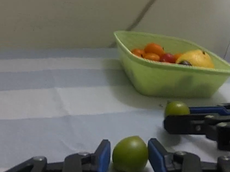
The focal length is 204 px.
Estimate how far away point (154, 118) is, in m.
0.233
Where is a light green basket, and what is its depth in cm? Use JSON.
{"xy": [181, 84], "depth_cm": 26.5}
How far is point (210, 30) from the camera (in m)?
0.573
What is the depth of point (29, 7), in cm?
33.6
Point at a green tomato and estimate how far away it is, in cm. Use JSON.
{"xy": [130, 157], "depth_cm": 13.5}
